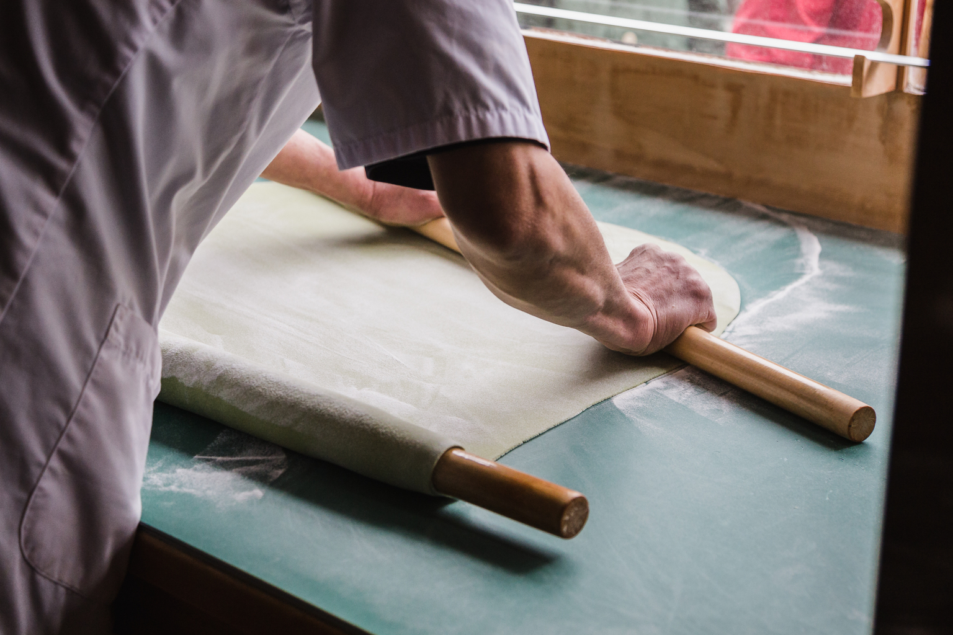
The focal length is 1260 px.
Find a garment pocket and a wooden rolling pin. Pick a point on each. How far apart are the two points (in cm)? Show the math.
Garment pocket: pixel (97, 467), depth ≈ 97.0 cm
Wooden rolling pin: pixel (746, 370), depth ≈ 116.9 cm
Offset across the image ≈ 54.6 cm
Depth offset = 116.9 - 97.0 = 19.9 cm
Total distance = √(offset across the image² + depth offset²) = √(54.6² + 19.9²) = 58.1 cm
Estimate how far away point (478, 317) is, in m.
1.34
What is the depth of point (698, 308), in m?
1.26
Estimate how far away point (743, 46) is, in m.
1.68
